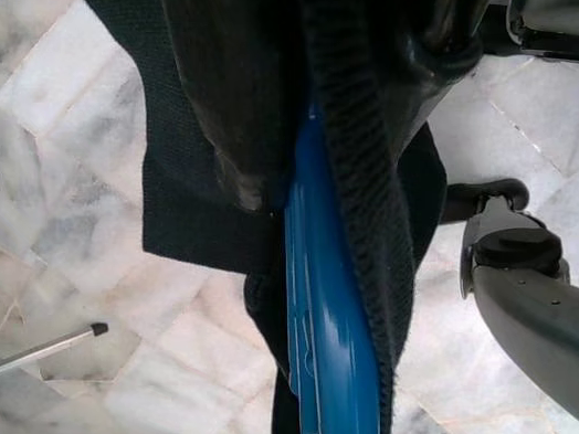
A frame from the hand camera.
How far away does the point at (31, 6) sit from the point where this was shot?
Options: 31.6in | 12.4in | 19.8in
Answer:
31.6in
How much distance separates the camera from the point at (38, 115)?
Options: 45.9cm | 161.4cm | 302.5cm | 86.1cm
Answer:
86.1cm
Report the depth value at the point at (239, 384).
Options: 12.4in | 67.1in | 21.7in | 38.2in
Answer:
38.2in
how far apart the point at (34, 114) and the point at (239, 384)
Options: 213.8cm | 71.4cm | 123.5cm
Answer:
71.4cm
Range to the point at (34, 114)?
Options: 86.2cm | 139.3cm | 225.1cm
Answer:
86.2cm
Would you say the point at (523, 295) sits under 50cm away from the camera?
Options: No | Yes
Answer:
Yes
